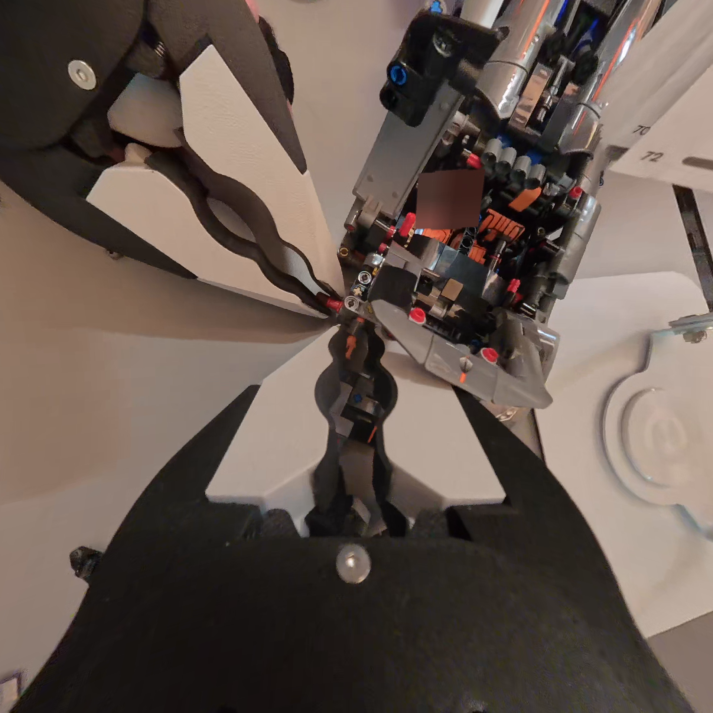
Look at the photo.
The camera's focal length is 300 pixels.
If I'm looking through this camera, how far away is the lego model at <455, 270>? Tell me briefly.
The camera sees the lego model at <455, 270> at a depth of 14.6 centimeters.
If I'm looking through this camera, how far away is the spot at <533, 215>? Tell me briefly.
The camera sees the spot at <533, 215> at a depth of 16.0 centimeters.
If I'm looking through this camera, how far away is the spot at <321, 514>? Tell me briefly.
The camera sees the spot at <321, 514> at a depth of 15.0 centimeters.
If I'm looking through this camera, how far away is the spot at <129, 87>? Tell me briefly.
The camera sees the spot at <129, 87> at a depth of 9.6 centimeters.
